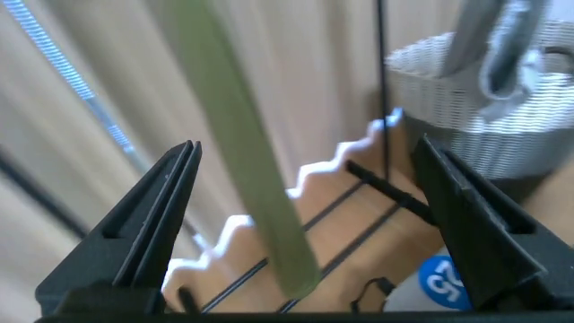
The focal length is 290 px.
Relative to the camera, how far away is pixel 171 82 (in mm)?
691

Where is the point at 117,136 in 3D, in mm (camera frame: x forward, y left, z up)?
(679, 388, 58)

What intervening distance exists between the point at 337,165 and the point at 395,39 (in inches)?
19.64

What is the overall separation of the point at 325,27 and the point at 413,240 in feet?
2.272

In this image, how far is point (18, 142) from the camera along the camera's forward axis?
1.886 ft

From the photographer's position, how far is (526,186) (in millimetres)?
808

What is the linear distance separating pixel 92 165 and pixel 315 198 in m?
0.708

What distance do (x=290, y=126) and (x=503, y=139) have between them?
56.9cm

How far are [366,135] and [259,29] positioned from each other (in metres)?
0.643

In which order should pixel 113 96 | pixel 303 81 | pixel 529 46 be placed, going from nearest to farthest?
pixel 529 46, pixel 113 96, pixel 303 81

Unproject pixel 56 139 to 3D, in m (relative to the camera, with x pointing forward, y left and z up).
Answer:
(0.602, 0.474, 0.046)

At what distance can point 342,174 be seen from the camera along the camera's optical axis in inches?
44.77

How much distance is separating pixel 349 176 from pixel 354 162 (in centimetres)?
5.6

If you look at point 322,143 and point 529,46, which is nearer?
point 529,46

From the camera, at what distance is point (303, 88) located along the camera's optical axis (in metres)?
0.901

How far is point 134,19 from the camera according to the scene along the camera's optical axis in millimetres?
588

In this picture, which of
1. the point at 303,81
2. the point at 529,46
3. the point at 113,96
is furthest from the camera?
the point at 303,81

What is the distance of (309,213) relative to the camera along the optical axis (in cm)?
104.3

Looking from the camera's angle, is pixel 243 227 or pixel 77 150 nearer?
pixel 77 150

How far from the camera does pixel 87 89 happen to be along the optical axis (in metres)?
0.600

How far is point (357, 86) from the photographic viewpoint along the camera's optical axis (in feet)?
3.340

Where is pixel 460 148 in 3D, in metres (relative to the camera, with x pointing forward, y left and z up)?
(0.733, -0.449, 0.033)
